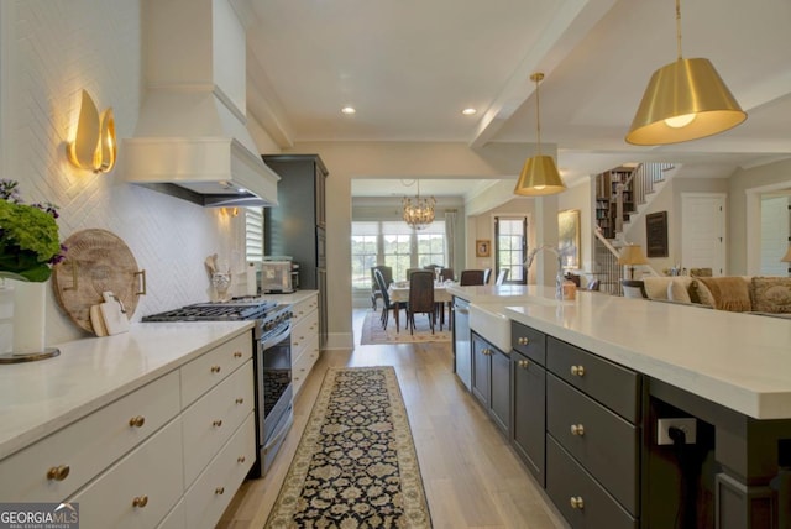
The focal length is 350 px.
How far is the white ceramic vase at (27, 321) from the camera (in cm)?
114.8
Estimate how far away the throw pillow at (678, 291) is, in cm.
402.7
